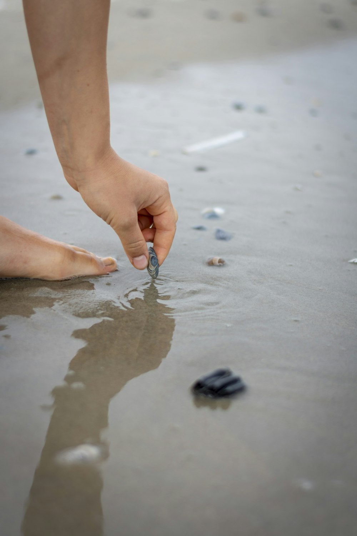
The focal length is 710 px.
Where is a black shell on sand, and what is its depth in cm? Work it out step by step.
Position in the image: (218, 383)
Opposite edges: (191, 387), (243, 381)
Size in pixels = √((243 − 191)² + (387 − 381)²) = 52 px
Real size ≈ 4.6 cm
Depth = focal length × real size ÷ size in pixels = 710 × 4.6 ÷ 52 = 62.8 cm
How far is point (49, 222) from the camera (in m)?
0.970
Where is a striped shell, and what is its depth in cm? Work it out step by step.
Position in the image: (152, 263)
Opposite edges: (151, 247), (154, 278)
Size in pixels = √((154 − 151)² + (278 − 247)²) = 31 px
Real size ≈ 3.5 cm
Depth = focal length × real size ÷ size in pixels = 710 × 3.5 ÷ 31 = 80.2 cm
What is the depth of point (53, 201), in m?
1.042
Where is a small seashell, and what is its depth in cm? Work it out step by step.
Position in the image: (81, 455)
Opposite edges: (55, 458), (105, 452)
Size in pixels = √((105 − 55)² + (458 − 452)²) = 50 px
Real size ≈ 4.0 cm
Depth = focal length × real size ÷ size in pixels = 710 × 4.0 ÷ 50 = 56.8 cm
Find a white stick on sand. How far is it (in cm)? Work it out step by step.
Position in the image: (214, 142)
Opposite edges: (182, 151), (244, 133)
Size in pixels = √((244 − 182)² + (151 − 133)²) = 65 px
Real size ≈ 12.6 cm
Depth = focal length × real size ÷ size in pixels = 710 × 12.6 ÷ 65 = 137.6 cm
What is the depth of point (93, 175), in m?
0.697
